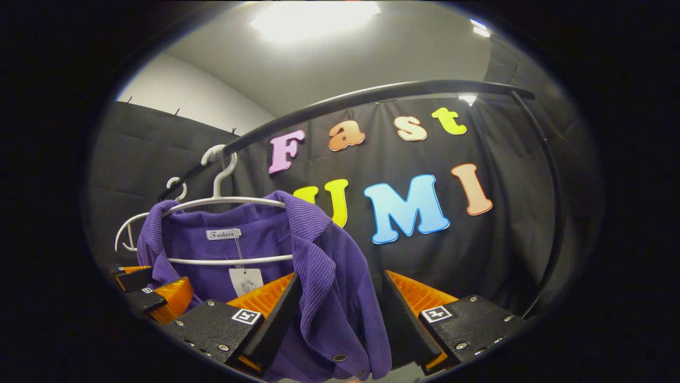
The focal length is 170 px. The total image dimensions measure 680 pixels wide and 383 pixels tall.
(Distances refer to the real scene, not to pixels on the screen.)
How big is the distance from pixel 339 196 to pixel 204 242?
2.404 feet

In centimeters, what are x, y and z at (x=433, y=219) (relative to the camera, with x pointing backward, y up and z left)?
(-65.9, -12.0, -40.0)

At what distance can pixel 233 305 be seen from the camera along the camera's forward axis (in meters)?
0.07

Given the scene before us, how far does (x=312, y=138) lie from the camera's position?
106.7 cm

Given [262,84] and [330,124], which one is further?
[262,84]

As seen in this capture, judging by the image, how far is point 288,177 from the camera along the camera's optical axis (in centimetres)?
102.1

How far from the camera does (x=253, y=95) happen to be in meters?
1.76

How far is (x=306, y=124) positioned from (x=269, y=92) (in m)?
1.46

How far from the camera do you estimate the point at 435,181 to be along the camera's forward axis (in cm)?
72.4

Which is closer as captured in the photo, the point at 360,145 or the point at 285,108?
the point at 360,145

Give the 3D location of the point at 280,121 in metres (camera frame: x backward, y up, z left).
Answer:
(-0.166, 0.094, 0.068)

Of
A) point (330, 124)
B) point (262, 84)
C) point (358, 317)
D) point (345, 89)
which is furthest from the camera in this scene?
point (345, 89)

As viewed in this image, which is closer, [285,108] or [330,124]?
[330,124]

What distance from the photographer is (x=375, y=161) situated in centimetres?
87.3

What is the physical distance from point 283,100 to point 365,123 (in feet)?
6.07

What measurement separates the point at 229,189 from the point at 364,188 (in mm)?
942

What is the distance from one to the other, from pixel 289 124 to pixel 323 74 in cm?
226.8

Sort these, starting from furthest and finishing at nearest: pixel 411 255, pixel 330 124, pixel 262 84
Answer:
pixel 262 84 > pixel 330 124 > pixel 411 255

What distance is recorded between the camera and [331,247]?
0.22 metres

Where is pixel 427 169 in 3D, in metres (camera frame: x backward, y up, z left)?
(-0.759, 0.141, -0.429)

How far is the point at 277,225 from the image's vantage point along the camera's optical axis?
0.22 m

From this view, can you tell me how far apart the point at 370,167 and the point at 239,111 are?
5.949 ft

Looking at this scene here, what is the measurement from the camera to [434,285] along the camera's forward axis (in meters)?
0.56
